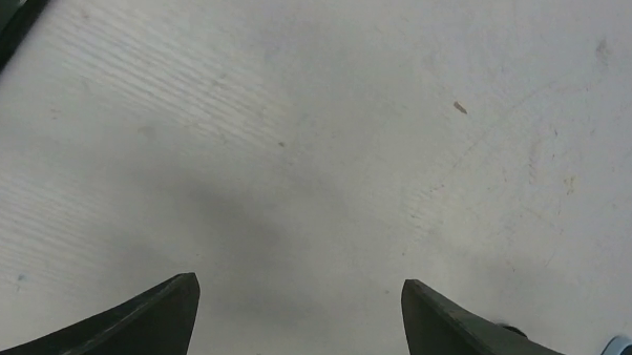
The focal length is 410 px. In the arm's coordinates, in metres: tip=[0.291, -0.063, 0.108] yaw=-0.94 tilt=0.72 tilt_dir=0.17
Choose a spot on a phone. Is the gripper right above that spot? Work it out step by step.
Phone: at (9, 6)
Going straight down, the gripper lands at: (243, 229)
Gap right in the image: about -0.097 m
Gap up in the image: about 0.105 m
Image right, in the arm's axes = (cos(yaw), sin(yaw)) = (cos(-0.94), sin(-0.94)) = (0.590, -0.808)
Image up, in the arm's axes = (-sin(yaw), cos(yaw)) = (0.808, 0.590)
Move = gap right * image right + gap up * image up = -0.097 * (0.590, -0.808) + 0.105 * (0.808, 0.590) = (0.028, 0.140) m
Goal = tip + move = (0.291, -0.063) + (0.028, 0.140) = (0.319, 0.077) m
Length of the move = sqrt(0.028^2 + 0.140^2) = 0.143 m
Lined up (within 0.02 m)? 0.143 >= 0.02, so no
